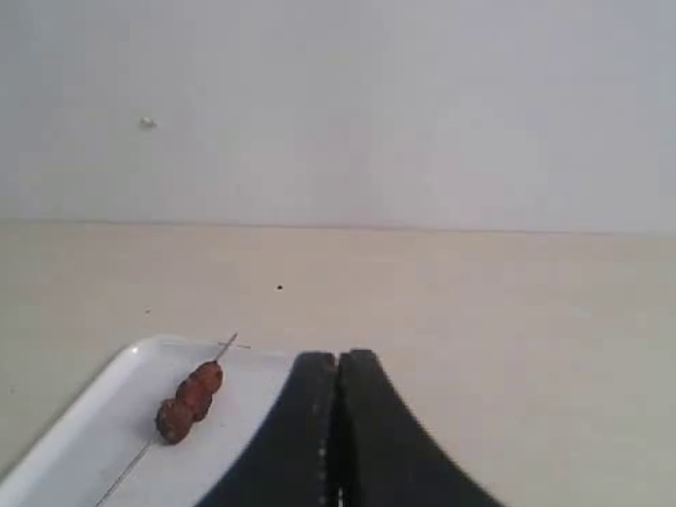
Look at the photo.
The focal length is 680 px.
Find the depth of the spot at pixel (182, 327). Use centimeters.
60.7 centimeters
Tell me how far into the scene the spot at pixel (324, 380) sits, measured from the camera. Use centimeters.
10.4 centimeters
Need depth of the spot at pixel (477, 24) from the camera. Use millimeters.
553 millimeters
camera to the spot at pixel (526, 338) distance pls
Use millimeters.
531 millimeters
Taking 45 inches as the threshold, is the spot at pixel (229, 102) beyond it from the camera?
no
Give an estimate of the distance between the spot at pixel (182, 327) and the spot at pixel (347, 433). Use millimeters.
533 millimeters
